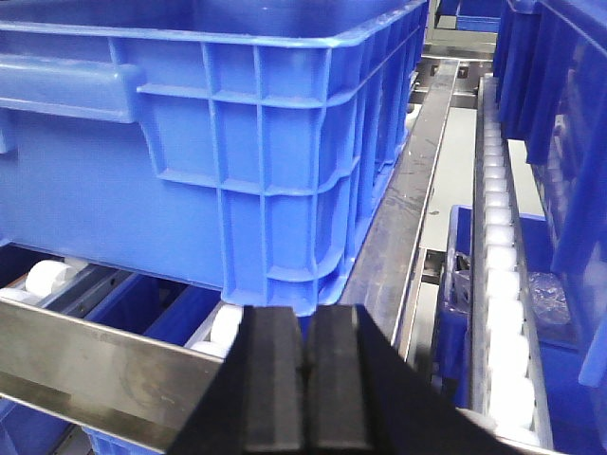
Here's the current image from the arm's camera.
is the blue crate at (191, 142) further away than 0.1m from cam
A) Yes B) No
A
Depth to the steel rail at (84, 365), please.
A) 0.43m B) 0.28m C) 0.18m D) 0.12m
B
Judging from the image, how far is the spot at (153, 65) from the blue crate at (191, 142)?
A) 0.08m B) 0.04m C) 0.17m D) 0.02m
B
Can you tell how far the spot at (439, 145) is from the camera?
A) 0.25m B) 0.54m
B
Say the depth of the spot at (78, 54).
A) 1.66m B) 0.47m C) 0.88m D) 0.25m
D
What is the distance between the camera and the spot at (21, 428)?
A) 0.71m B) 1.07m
A
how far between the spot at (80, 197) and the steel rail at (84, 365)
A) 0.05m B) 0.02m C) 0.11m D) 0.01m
C
